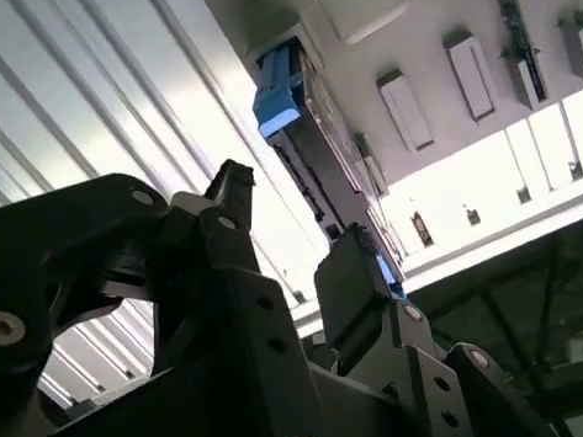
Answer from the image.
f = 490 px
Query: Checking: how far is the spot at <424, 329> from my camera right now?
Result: 118 millimeters.
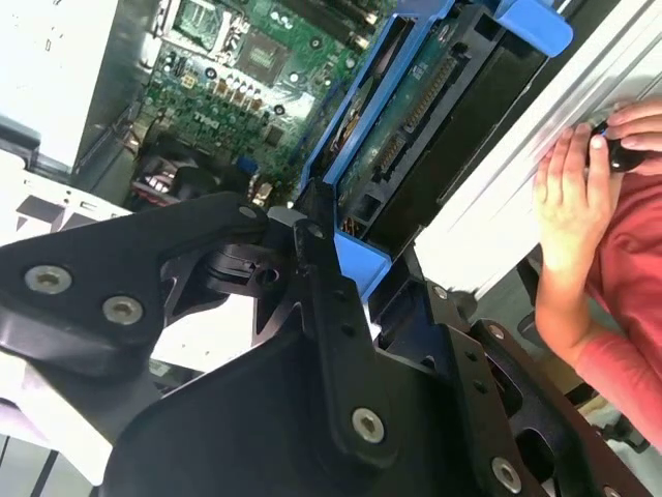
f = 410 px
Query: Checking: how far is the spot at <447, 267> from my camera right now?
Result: 608 millimeters.
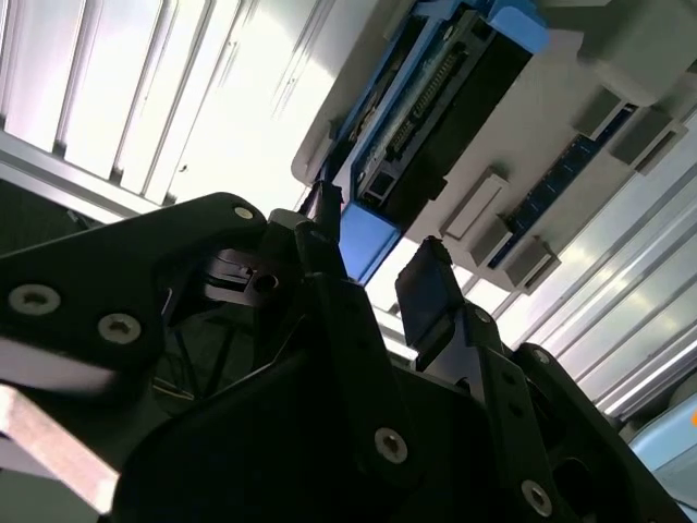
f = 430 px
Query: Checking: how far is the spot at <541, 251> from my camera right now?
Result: 315 millimeters.
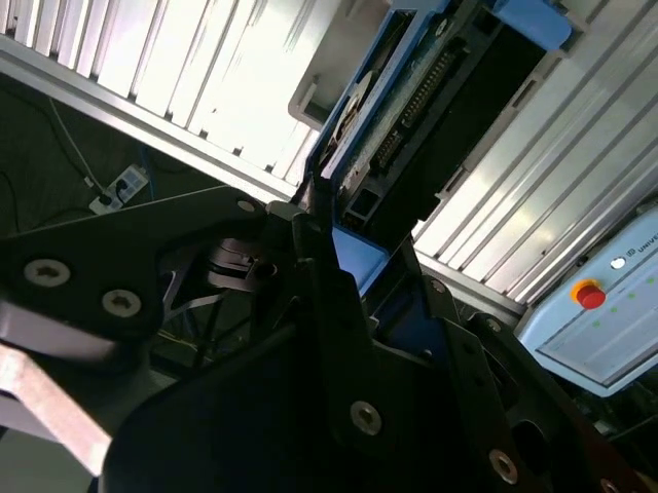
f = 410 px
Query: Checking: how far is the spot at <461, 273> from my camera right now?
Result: 542 millimeters.
